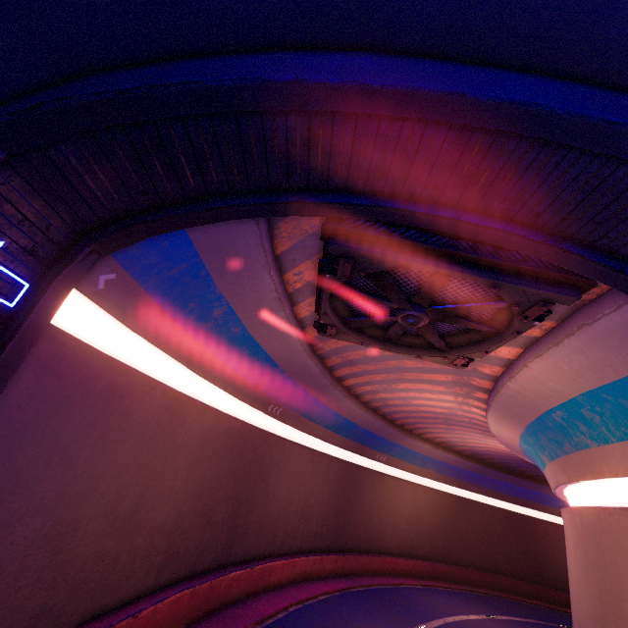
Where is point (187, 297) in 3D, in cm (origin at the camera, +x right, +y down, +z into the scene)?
(-356, -46, 888)

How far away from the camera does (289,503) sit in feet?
66.1

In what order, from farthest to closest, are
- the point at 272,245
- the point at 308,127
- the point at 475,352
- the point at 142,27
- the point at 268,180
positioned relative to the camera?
the point at 475,352
the point at 272,245
the point at 268,180
the point at 308,127
the point at 142,27

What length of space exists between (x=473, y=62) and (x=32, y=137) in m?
6.00

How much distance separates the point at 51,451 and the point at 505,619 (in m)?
33.6

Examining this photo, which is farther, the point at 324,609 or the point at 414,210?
the point at 324,609

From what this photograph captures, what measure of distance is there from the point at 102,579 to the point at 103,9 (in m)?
12.7

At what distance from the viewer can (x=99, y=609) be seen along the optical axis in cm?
892

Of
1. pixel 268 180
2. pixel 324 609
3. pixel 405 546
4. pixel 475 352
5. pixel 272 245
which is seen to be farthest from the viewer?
pixel 405 546

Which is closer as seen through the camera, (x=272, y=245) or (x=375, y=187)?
(x=375, y=187)

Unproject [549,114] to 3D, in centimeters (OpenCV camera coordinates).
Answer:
(311, -263, 414)

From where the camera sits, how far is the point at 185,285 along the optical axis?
8453 millimetres

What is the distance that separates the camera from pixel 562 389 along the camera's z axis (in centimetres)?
983

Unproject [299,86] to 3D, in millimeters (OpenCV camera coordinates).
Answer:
(-192, -3063, 4234)

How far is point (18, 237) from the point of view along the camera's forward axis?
15.3ft

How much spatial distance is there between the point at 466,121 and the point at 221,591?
18845 millimetres

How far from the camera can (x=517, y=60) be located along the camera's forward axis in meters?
4.38

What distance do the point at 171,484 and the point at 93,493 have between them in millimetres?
3532

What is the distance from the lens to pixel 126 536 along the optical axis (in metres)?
9.52

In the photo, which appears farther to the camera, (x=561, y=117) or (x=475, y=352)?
(x=475, y=352)

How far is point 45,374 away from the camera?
622 centimetres

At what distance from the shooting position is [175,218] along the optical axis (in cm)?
590

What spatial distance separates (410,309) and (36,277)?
814cm
